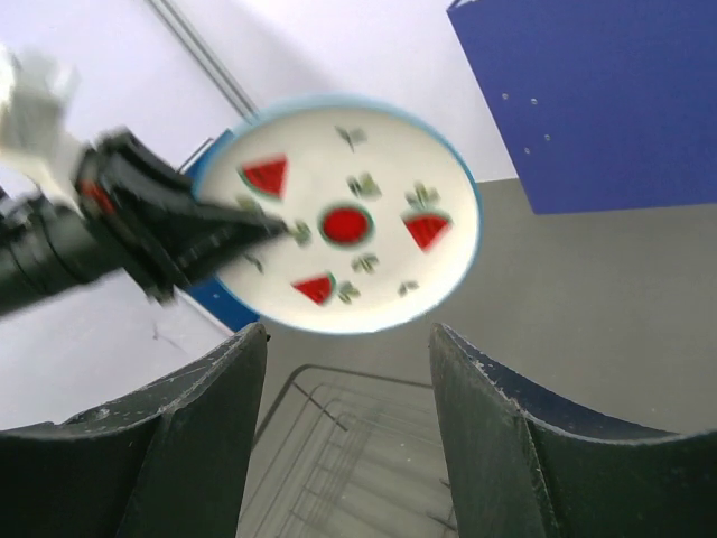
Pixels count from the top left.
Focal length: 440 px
[request] Give the 3D distance separating the spot at x=353, y=158 and the spot at x=161, y=448. Reply in plain English.
[reply] 24.5 centimetres or so.
[request] I need to know which of the spot at x=119, y=518 and the spot at x=553, y=103 is farther from the camera. Reply in plain English.
[reply] The spot at x=553, y=103 is the farther one.
[request] camera to the spot at x=161, y=448 distance pls
Reply in plain English.
[reply] About 6.8 centimetres.
[request] Find the distance between the spot at x=353, y=158 and the camera. Reply in plain English.
[reply] 28.9 centimetres, roughly.
[request] The spot at x=556, y=177: more than 130 centimetres from the lens or not? True or false?
[reply] false
[request] Let me know the depth of the spot at x=329, y=155. Reply in plain English.
[reply] Its depth is about 28.7 centimetres.
[request] Measure the spot at x=556, y=177 to the spot at x=329, y=155, straight line. Reply in plain English.
[reply] 41.5 centimetres
